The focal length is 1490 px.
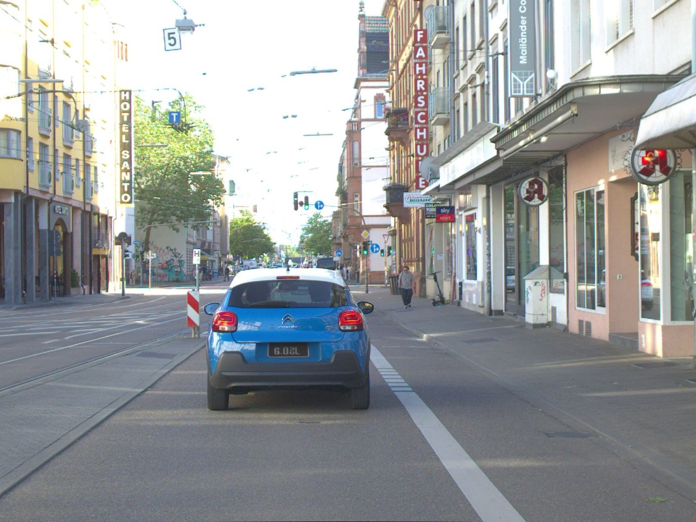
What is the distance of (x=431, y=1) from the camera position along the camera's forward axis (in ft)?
216

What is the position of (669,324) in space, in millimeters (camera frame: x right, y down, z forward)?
(4693, 922, 21828)

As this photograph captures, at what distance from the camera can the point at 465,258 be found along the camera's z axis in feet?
182

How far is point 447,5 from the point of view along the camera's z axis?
6035 cm

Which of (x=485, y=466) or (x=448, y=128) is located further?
(x=448, y=128)

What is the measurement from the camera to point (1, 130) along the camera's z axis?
209 feet

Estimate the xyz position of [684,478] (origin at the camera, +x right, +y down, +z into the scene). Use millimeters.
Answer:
(2396, 1538, 10641)

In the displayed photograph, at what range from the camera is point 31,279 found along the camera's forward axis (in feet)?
220

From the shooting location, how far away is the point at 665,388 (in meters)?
17.2

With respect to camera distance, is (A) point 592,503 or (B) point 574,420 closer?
(A) point 592,503

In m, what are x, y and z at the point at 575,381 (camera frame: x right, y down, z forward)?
(2.94, 1.55, 19.33)

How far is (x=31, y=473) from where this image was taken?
10848mm

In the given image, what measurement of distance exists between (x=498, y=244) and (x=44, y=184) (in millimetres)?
30952

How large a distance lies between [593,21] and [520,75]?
9961 mm

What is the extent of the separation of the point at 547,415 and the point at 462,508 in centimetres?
612

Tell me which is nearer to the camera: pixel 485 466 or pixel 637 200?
pixel 485 466

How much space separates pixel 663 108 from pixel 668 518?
12.7 meters

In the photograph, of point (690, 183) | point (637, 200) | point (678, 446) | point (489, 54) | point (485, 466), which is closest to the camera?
point (485, 466)

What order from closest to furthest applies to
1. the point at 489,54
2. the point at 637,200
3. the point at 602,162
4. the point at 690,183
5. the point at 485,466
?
1. the point at 485,466
2. the point at 690,183
3. the point at 637,200
4. the point at 602,162
5. the point at 489,54

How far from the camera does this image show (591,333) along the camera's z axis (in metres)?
28.3

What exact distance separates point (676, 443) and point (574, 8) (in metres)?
18.6

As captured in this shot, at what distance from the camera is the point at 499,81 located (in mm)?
41887

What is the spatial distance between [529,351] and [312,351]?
38.0 feet
